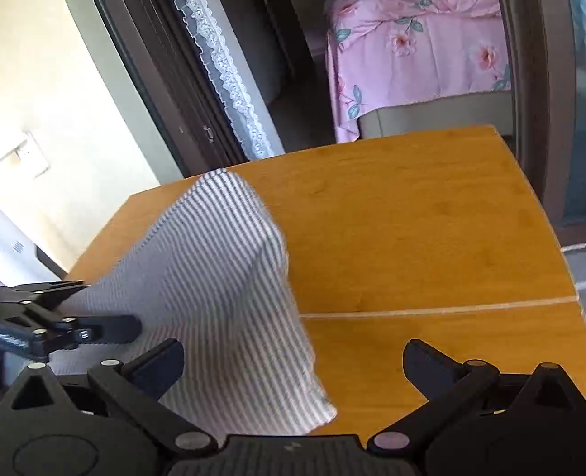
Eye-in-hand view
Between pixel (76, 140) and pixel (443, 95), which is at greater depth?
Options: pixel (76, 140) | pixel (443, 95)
pixel (443, 95)
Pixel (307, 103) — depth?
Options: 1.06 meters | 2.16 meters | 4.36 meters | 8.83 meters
2.16 meters
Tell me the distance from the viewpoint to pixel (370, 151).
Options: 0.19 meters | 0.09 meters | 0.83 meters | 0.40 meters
0.40 meters
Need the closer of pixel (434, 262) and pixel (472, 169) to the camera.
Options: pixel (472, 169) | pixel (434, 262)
pixel (434, 262)
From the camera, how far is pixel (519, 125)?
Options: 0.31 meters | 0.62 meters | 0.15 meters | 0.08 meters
0.62 meters
